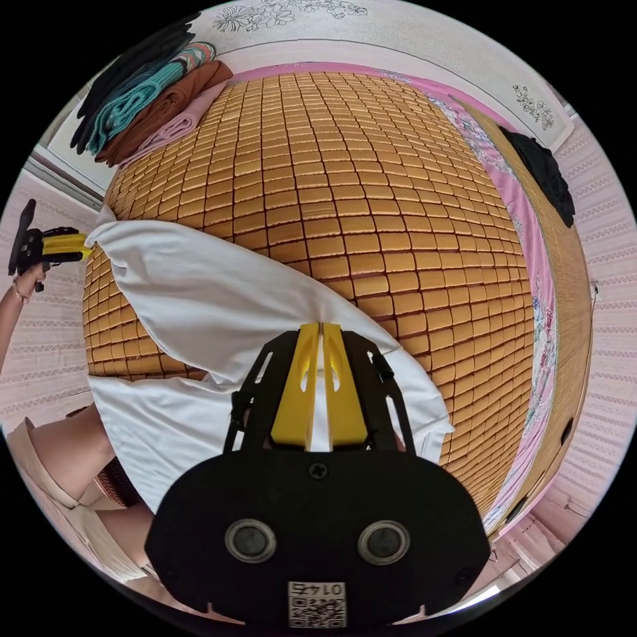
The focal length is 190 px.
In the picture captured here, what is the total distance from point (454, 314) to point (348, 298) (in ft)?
0.42

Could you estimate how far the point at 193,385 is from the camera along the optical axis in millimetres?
160

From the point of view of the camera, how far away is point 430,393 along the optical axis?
0.17m

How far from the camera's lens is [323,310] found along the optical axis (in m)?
0.17

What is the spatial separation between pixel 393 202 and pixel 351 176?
0.189ft

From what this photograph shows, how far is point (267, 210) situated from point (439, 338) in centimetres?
23.2

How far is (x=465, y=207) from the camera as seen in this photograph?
0.601 feet

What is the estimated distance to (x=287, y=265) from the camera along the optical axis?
0.17m

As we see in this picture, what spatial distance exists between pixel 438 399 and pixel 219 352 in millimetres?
232

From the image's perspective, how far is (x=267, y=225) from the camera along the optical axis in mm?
172

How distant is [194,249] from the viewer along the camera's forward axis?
0.544ft

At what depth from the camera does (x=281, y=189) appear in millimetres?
173

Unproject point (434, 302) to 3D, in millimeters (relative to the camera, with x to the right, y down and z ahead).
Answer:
(124, -23, 177)

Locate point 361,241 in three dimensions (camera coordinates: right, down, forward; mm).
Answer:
(43, -84, 175)

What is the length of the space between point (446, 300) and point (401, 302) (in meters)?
0.06

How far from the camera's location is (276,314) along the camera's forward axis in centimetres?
16.7

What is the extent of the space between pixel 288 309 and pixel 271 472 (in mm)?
138

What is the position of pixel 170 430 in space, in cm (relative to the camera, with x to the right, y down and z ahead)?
(-18.2, 13.0, 16.2)
